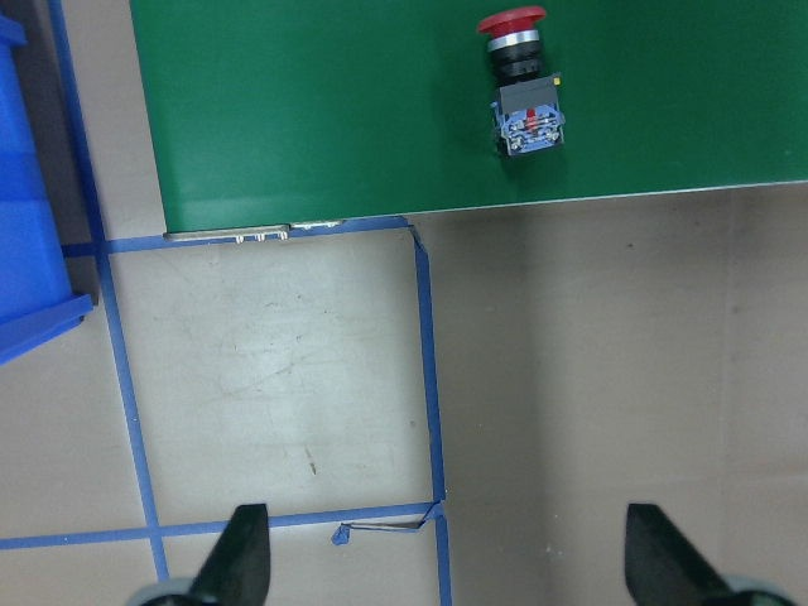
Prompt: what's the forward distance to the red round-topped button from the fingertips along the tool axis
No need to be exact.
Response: Approximately 18 cm

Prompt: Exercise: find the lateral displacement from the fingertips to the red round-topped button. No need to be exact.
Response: 5 cm right

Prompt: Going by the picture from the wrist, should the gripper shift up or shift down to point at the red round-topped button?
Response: Up

